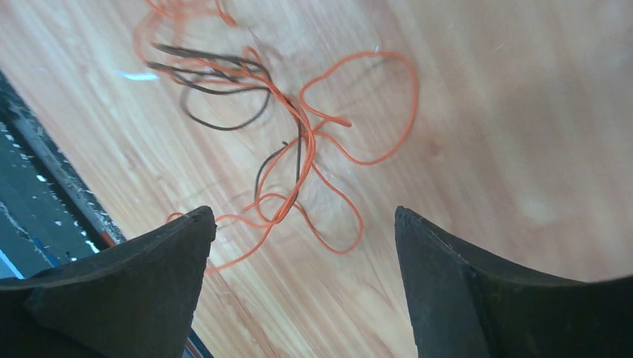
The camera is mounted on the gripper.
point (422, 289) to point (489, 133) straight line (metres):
0.108
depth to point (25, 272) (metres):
0.328
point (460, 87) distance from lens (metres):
0.169
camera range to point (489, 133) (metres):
0.173
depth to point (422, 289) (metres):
0.106
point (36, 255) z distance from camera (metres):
0.313
